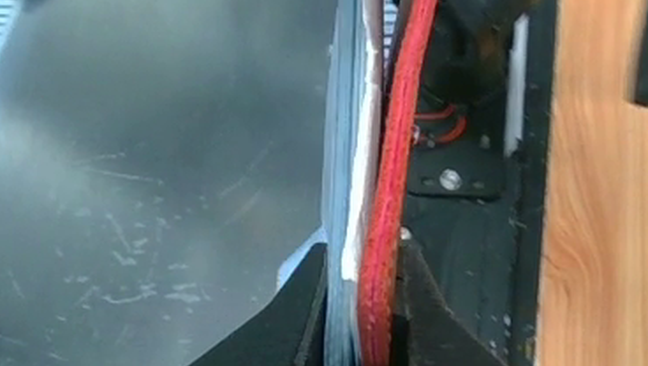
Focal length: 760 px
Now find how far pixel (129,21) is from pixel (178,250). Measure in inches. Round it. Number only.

9

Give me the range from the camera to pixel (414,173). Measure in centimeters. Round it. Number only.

54

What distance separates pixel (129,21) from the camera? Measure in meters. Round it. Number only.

0.68

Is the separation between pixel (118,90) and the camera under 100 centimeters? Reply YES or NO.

YES

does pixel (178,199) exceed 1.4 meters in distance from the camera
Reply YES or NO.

NO

